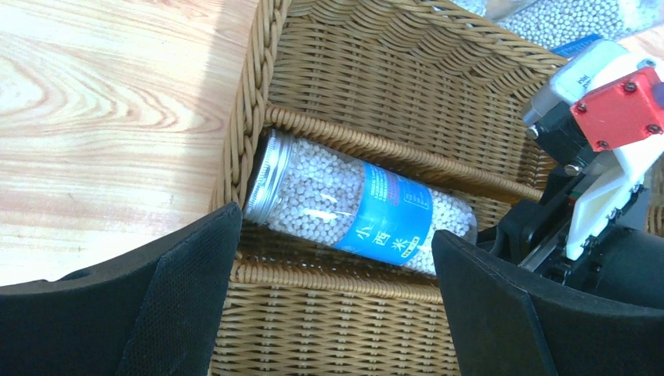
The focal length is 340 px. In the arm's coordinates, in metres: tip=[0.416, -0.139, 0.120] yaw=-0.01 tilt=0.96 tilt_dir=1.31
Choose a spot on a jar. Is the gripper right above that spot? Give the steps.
Jar: pixel (328, 199)
Where the gripper would land: (312, 227)
Gap right in the picture ≈ 0.009 m
Gap up in the picture ≈ 0.016 m
Picture right, in the arm's axes = (cos(yaw), sin(yaw)) = (cos(-0.01), sin(-0.01)) = (1.000, -0.010)
Picture up, in the arm's axes = (-sin(yaw), cos(yaw)) = (0.010, 1.000)
Move = gap right · picture right + gap up · picture up = 0.009 · (1.000, -0.010) + 0.016 · (0.010, 1.000) = (0.009, 0.016) m
New position = tip + move = (0.416, -0.139) + (0.009, 0.016) = (0.425, -0.123) m
Distance to move = √(0.009² + 0.016²) = 0.018 m
Lined up (within 0.02 m)? 0.018 < 0.02, so yes
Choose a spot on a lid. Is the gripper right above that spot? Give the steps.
Lid: pixel (264, 196)
Where the gripper would land: (312, 227)
Gap right in the picture ≈ -0.027 m
Gap up in the picture ≈ 0.017 m
Picture right, in the arm's axes = (cos(yaw), sin(yaw)) = (cos(-0.01), sin(-0.01)) = (1.000, -0.010)
Picture up, in the arm's axes = (-sin(yaw), cos(yaw)) = (0.010, 1.000)
Move = gap right · picture right + gap up · picture up = -0.027 · (1.000, -0.010) + 0.017 · (0.010, 1.000) = (-0.027, 0.017) m
New position = tip + move = (0.416, -0.139) + (-0.027, 0.017) = (0.389, -0.122) m
Distance to move = √((-0.027)² + 0.017²) = 0.032 m
Lined up (within 0.02 m)? 0.032 ≥ 0.02, so no
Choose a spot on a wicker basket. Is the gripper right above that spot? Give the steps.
Wicker basket: pixel (393, 78)
Where the gripper would land: (312, 227)
Gap right in the picture ≈ 0.076 m
Gap up in the picture ≈ 0.112 m
Picture right, in the arm's axes = (cos(yaw), sin(yaw)) = (cos(-0.01), sin(-0.01)) = (1.000, -0.010)
Picture up, in the arm's axes = (-sin(yaw), cos(yaw)) = (0.010, 1.000)
Move = gap right · picture right + gap up · picture up = 0.076 · (1.000, -0.010) + 0.112 · (0.010, 1.000) = (0.077, 0.111) m
New position = tip + move = (0.416, -0.139) + (0.077, 0.111) = (0.493, -0.028) m
Distance to move = √(0.077² + 0.111²) = 0.135 m
Lined up (within 0.02 m)? 0.135 ≥ 0.02, so no
